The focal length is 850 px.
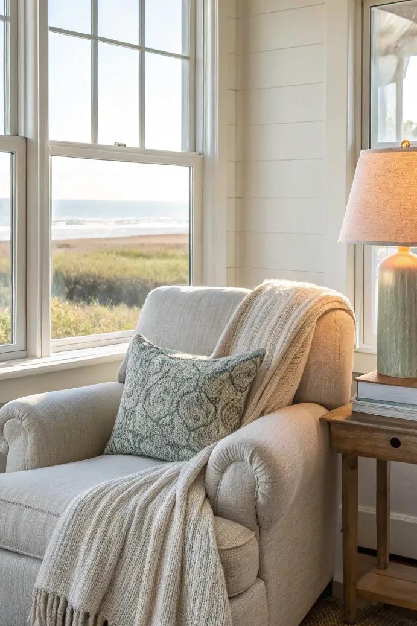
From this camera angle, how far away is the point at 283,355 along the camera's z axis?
2.50 metres

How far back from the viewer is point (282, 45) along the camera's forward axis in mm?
3417

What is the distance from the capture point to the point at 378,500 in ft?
9.12

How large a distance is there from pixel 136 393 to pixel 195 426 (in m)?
0.24

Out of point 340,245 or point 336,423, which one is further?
point 340,245

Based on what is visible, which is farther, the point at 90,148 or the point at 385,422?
the point at 90,148

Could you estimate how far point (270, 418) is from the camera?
2.32 metres

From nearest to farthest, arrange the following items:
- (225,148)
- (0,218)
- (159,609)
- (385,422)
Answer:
(159,609) → (385,422) → (0,218) → (225,148)

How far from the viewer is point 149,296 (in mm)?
2988

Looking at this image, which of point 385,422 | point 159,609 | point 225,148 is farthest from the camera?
point 225,148

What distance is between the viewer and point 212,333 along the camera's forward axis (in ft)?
9.01

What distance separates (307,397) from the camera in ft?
8.64

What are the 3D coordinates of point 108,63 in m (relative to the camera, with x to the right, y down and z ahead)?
(-0.38, -0.94, 3.19)

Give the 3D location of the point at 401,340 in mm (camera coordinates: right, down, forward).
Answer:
(576, 83, 2522)

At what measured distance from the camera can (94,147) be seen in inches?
124

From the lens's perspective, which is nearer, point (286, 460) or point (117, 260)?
point (286, 460)

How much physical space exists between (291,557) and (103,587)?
1.81 feet

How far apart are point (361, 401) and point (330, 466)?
0.73ft

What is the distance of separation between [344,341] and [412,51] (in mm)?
1164

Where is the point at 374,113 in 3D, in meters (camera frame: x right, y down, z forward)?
(0.62, -0.75, 3.20)

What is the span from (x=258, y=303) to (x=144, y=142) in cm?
102

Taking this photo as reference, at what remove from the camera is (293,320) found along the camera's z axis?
2547 mm

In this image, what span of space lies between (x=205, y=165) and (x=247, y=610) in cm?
203
